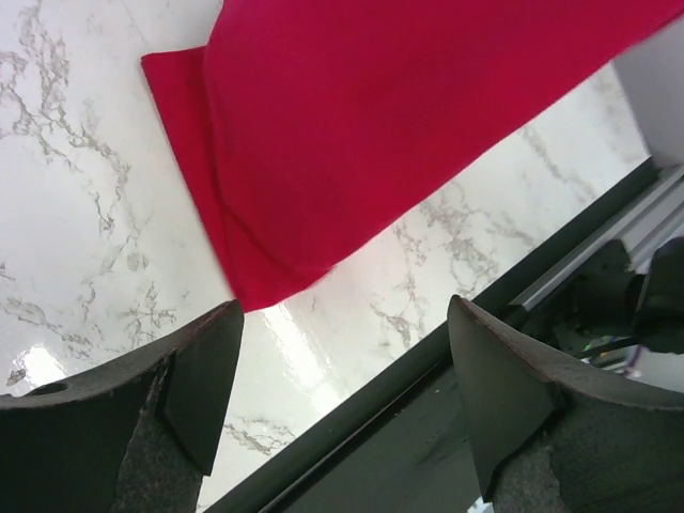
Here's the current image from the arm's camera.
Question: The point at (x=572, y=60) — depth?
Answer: 14.8 cm.

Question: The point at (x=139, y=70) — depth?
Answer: 28.8 cm.

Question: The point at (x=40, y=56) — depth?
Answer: 26.4 cm.

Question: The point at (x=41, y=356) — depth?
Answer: 24.9 cm.

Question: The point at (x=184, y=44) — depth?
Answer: 30.3 cm.

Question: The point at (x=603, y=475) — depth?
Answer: 6.2 cm.

